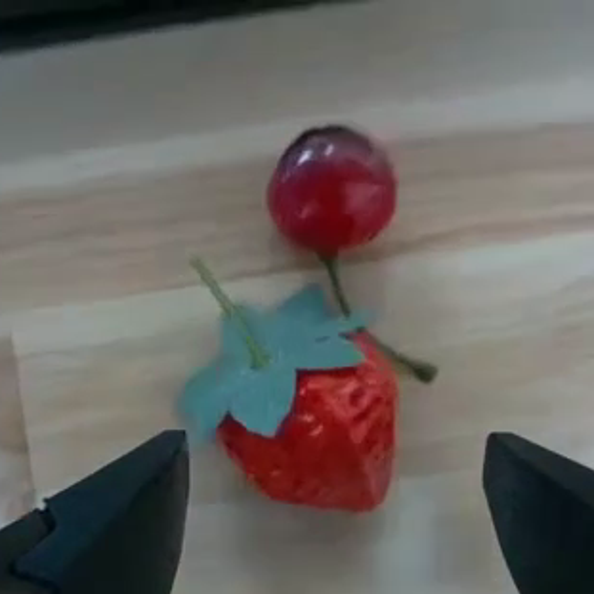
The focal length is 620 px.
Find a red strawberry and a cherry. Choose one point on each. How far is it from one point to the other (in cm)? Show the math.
Red strawberry: at (316, 430), depth ≈ 9.8 cm
Cherry: at (331, 188), depth ≈ 10.9 cm
Difference in the image plane ≈ 4.1 cm
Depth difference = 10.9 − 9.8 = 1.1 cm
Total distance = √(difference in the image plane² + depth difference²) = √(4.1² + 1.1²) = 4.2 cm
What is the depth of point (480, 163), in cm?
12.6
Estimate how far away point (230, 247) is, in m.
0.13
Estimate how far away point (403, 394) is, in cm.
12.6
